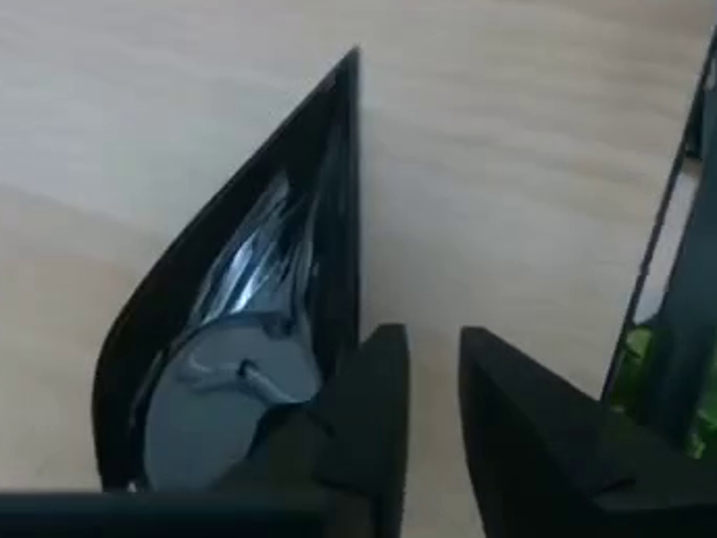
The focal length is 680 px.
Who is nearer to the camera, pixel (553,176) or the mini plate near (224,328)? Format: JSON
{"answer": "mini plate near (224,328)"}
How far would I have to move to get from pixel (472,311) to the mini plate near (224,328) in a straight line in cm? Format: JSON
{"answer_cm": 5.3}
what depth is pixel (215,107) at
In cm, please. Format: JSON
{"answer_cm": 14.6}
